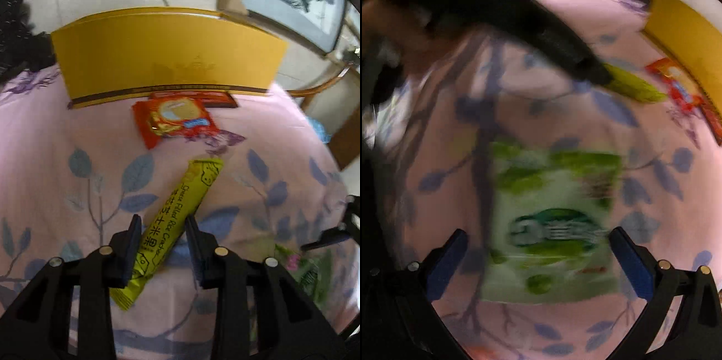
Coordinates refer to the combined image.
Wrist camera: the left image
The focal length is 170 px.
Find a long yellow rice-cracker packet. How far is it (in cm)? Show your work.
Pixel: (179, 221)
Edges: (151, 222), (178, 239)
Apparent size = √((178 - 151)² + (239 - 222)²) = 32 px
Real size ≈ 2.2 cm
Distance from the camera = focal length × real size / apparent size = 170 × 2.2 / 32 = 11.7 cm
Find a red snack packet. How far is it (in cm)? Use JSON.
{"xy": [173, 119], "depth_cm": 16.9}
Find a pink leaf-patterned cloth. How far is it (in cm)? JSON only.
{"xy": [38, 165], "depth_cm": 16.0}
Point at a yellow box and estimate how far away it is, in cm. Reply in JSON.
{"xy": [168, 52], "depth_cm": 16.5}
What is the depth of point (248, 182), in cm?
15.4
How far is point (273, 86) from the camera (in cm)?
26.8
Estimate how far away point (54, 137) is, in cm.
18.2
